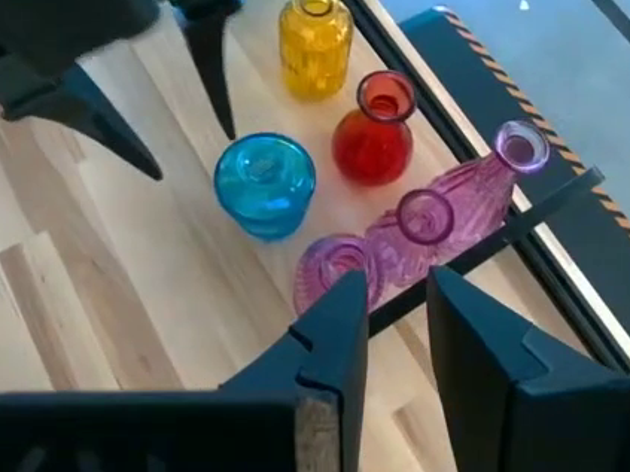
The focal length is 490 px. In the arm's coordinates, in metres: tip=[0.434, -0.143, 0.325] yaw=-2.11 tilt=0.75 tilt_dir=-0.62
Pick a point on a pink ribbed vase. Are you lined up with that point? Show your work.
Pink ribbed vase: at (477, 185)
Spot straight below the gripper: (337, 371)
Error right in the image ≈ 0.085 m
Error up in the image ≈ 0.111 m
Image right, in the arm's axes = (cos(yaw), sin(yaw)) = (cos(-2.11), sin(-2.11)) = (-0.513, -0.858)
Image up, in the arm's axes = (-sin(yaw), cos(yaw)) = (0.858, -0.513)
Move = error right × image right + error up × image up = 0.085 × (-0.513, -0.858) + 0.111 × (0.858, -0.513) = (0.052, -0.130) m
New position = tip + move = (0.434, -0.143) + (0.052, -0.130) = (0.486, -0.273) m
Length of the move = √(0.052² + (-0.130)²) = 0.140 m
Lined up (within 0.02 m)? 0.140 ≥ 0.02, so no
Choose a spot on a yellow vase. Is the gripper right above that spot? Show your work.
Yellow vase: at (315, 17)
Spot straight below the gripper: (337, 371)
Error right in the image ≈ -0.029 m
Error up in the image ≈ 0.249 m
Image right, in the arm's axes = (cos(yaw), sin(yaw)) = (cos(-2.11), sin(-2.11)) = (-0.513, -0.858)
Image up, in the arm's axes = (-sin(yaw), cos(yaw)) = (0.858, -0.513)
Move = error right × image right + error up × image up = -0.029 × (-0.513, -0.858) + 0.249 × (0.858, -0.513) = (0.229, -0.103) m
New position = tip + move = (0.434, -0.143) + (0.229, -0.103) = (0.663, -0.246) m
Length of the move = √(0.229² + (-0.103)²) = 0.251 m
Lined up (within 0.02 m)? 0.251 ≥ 0.02, so no
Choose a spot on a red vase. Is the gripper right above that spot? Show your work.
Red vase: at (374, 136)
Spot straight below the gripper: (337, 371)
Error right in the image ≈ 0.020 m
Error up in the image ≈ 0.163 m
Image right, in the arm's axes = (cos(yaw), sin(yaw)) = (cos(-2.11), sin(-2.11)) = (-0.513, -0.858)
Image up, in the arm's axes = (-sin(yaw), cos(yaw)) = (0.858, -0.513)
Move = error right × image right + error up × image up = 0.020 × (-0.513, -0.858) + 0.163 × (0.858, -0.513) = (0.130, -0.101) m
New position = tip + move = (0.434, -0.143) + (0.130, -0.101) = (0.564, -0.244) m
Length of the move = √(0.130² + (-0.101)²) = 0.165 m
Lined up (within 0.02 m)? 0.165 ≥ 0.02, so no
